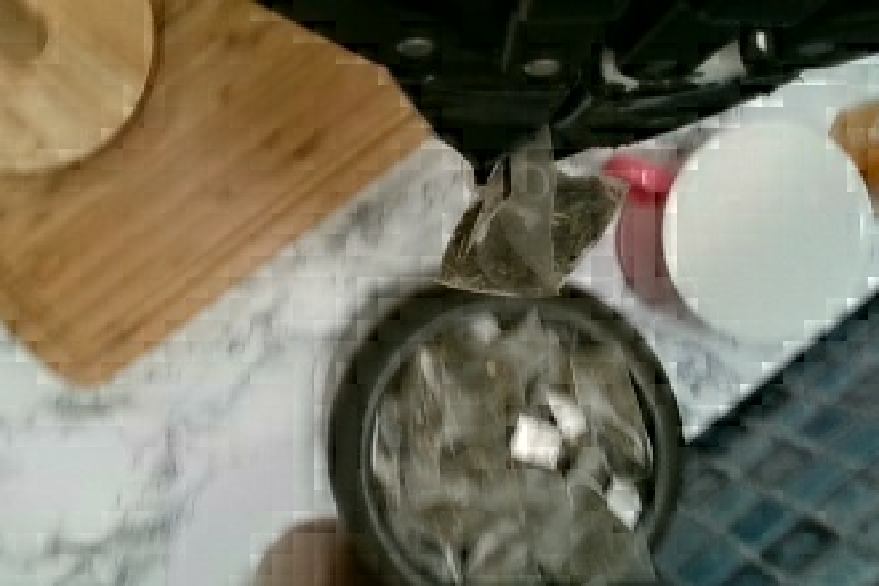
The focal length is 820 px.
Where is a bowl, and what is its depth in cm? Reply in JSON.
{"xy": [358, 440], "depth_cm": 35.5}
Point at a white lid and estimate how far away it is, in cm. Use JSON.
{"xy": [768, 227], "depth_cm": 41.8}
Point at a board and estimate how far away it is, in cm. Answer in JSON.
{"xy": [182, 201], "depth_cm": 47.2}
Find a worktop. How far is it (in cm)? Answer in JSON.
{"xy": [169, 440], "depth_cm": 49.5}
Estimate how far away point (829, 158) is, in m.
0.416
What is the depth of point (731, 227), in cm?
41.8
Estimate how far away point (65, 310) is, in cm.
47.1
